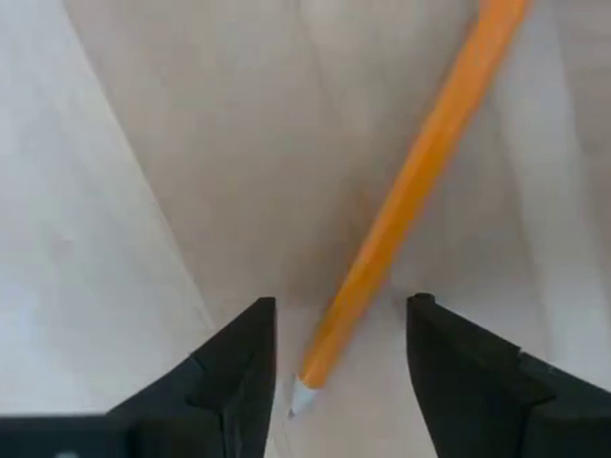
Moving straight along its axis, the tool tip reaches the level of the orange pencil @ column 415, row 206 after 0.5cm.
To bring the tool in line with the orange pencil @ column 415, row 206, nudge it right.
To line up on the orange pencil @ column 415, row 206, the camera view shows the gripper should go up.
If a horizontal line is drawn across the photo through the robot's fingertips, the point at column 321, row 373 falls below it.
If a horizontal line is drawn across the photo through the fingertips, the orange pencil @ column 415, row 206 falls above it.
